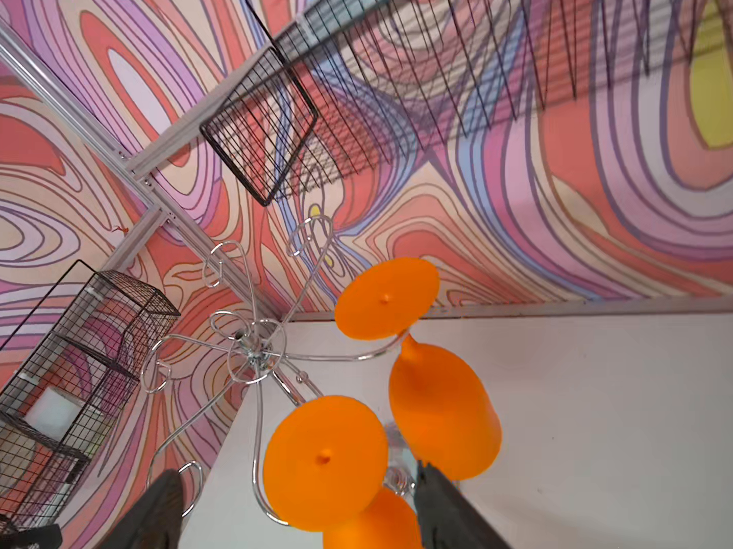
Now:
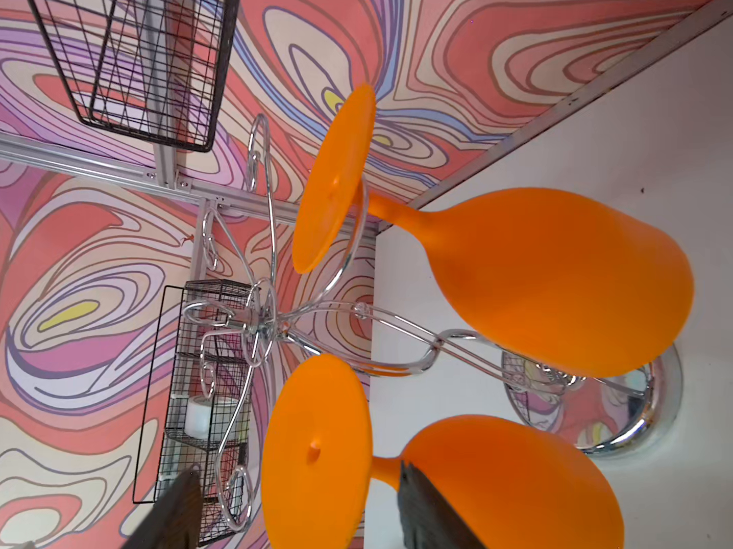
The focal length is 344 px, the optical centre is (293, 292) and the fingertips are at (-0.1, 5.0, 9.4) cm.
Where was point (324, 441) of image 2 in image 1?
[336, 452]
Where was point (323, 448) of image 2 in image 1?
[334, 457]
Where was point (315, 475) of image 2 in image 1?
[326, 472]
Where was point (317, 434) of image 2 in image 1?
[329, 446]
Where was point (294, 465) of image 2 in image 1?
[302, 462]
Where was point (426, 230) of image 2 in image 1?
[413, 350]
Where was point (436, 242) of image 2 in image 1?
[415, 359]
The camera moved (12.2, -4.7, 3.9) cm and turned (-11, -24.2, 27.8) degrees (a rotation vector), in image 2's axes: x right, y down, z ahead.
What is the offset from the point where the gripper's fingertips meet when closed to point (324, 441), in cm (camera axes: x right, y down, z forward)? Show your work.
Match in image 1: (336, 452)
Lens distortion: small
Without the rotation = (336, 452) rotated by (11, 24.2, -27.8) degrees = (557, 322)
Shift in x = 557 − 324 = 233 px
Pixels from centre = 557 − 293 = 264 px
Depth = (focal length × move right − pixels from centre × move ahead) ÷ shift = (344 × 12.2 − 264 × 3.9) ÷ 233 = (4196.8 − 1029.6) ÷ 233 = 3167.2 ÷ 233 = 13.6 cm
Right of the camera ≈ 1.3 cm
Down from the camera ≈ 5.5 cm
Offset = (right, down, depth) − fingertips = (1.3, 5.5, 13.6) − (-0.1, 5.0, 9.4) = (1.4, 0.5, 4.2) cm
Would closing now pinch that exact spot? no
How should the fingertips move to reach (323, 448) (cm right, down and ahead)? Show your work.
Match in image 1: (334, 457)
Lens distortion: small
Without the rotation = (334, 457) rotated by (11, 24.2, -27.8) degrees = (557, 328)
Shift in x = 557 − 323 = 234 px
Pixels from centre = 557 − 293 = 264 px
Depth = (focal length × move right − pixels from centre × move ahead) ÷ shift = (344 × 12.2 − 264 × 3.9) ÷ 234 = (4196.8 − 1029.6) ÷ 234 = 3167.2 ÷ 234 = 13.5 cm
Right of the camera ≈ 1.2 cm
Down from the camera ≈ 5.7 cm
Offset = (right, down, depth) − fingertips = (1.2, 5.7, 13.5) − (-0.1, 5.0, 9.4) = (1.3, 0.7, 4.1) cm
Would closing now pinch that exact spot? no
